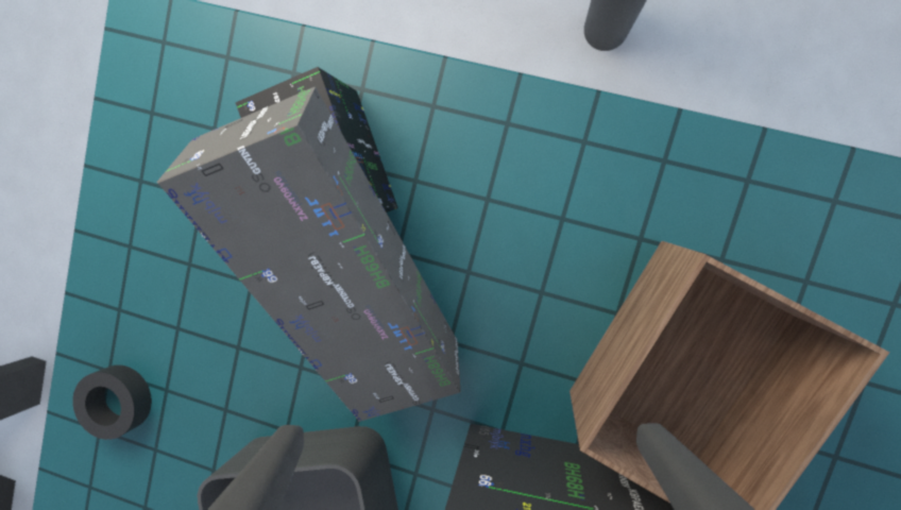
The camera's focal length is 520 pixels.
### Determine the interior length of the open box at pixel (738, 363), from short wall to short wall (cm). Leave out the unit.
11.5

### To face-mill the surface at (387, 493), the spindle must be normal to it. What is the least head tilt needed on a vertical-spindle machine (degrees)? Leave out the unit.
90

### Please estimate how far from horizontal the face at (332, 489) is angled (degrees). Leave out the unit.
0

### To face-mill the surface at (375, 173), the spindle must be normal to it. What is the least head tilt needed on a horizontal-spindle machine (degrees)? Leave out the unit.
0

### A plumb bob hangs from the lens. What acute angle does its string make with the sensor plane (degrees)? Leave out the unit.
79

